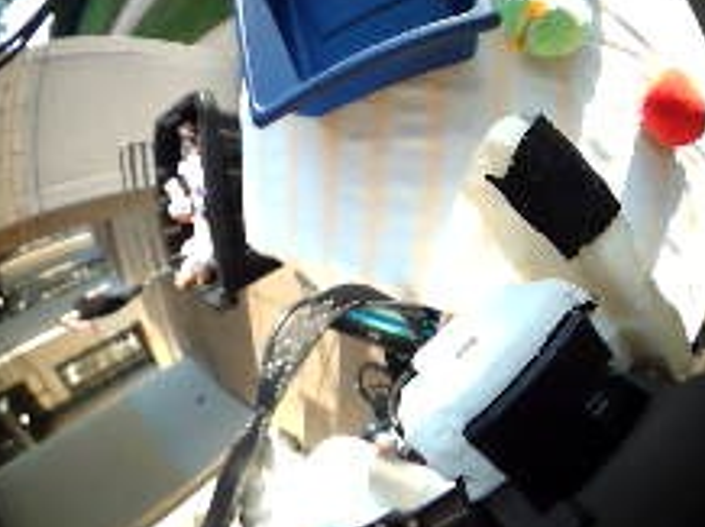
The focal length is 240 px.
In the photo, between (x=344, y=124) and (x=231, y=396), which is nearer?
(x=344, y=124)

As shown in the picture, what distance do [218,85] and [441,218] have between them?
5.252 ft

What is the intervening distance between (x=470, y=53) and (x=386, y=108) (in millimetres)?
110

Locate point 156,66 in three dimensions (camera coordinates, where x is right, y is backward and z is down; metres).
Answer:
(-1.001, -0.780, -0.999)

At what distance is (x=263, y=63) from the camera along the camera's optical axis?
0.652ft

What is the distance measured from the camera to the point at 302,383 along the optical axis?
1.857 metres

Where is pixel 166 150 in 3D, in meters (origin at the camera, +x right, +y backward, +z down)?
(-0.581, -0.599, -0.349)

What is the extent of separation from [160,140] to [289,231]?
629 millimetres

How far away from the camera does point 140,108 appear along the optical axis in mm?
809

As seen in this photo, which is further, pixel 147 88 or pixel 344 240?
pixel 147 88

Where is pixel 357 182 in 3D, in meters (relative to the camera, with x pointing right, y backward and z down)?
(0.006, -0.290, -0.099)

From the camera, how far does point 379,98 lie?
0.802 feet

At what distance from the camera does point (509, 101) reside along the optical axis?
18.6 centimetres

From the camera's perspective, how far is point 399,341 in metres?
0.396

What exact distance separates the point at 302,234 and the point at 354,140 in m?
0.151

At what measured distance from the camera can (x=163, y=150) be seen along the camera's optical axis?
59.3cm

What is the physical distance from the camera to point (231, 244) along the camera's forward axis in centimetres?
54.5

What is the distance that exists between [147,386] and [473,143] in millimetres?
4279

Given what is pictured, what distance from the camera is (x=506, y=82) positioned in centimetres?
18.0

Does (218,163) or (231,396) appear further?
(231,396)

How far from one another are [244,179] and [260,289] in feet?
4.960

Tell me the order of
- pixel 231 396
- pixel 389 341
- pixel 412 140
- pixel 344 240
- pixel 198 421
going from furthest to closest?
pixel 231 396, pixel 198 421, pixel 389 341, pixel 344 240, pixel 412 140

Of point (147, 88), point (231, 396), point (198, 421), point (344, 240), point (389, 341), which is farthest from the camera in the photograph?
point (231, 396)
